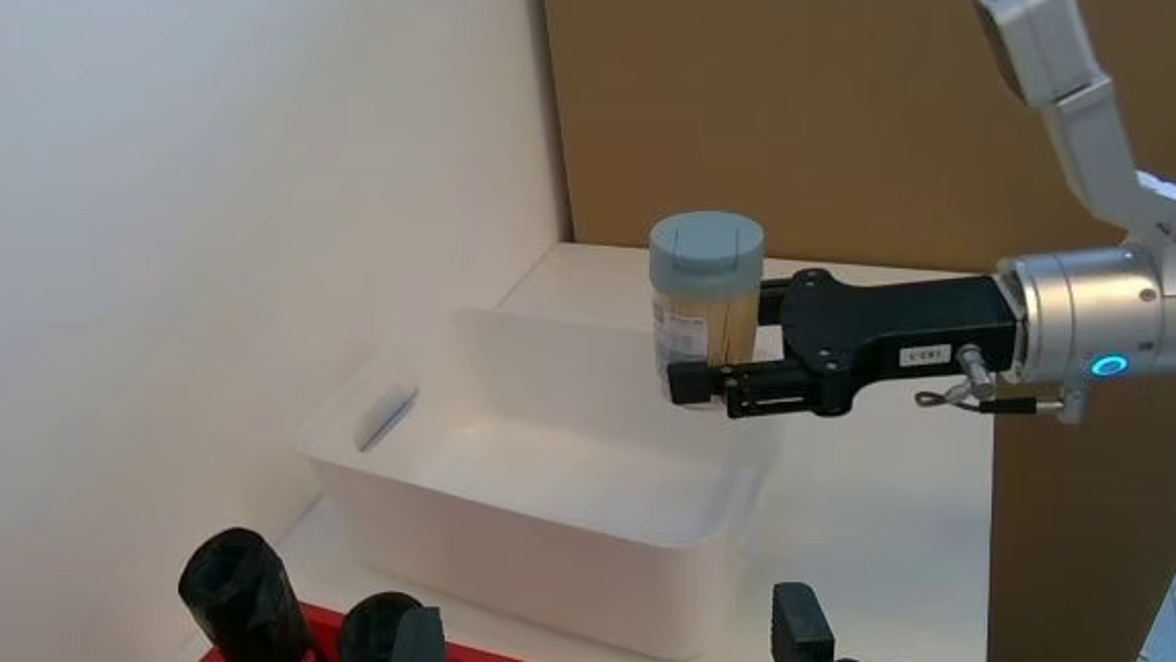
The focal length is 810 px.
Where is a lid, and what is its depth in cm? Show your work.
Position in the image: (705, 255)
Edge pixels: (650, 255), (763, 255)
Span in the image = 763 - 650 = 113 px
Actual span ~ 4.9 cm
Distance = focal length * actual span / span in the image = 810 * 4.9 / 113 = 35.1 cm
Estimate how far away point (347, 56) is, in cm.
64.0
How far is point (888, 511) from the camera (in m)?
0.588
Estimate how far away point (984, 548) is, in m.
0.549
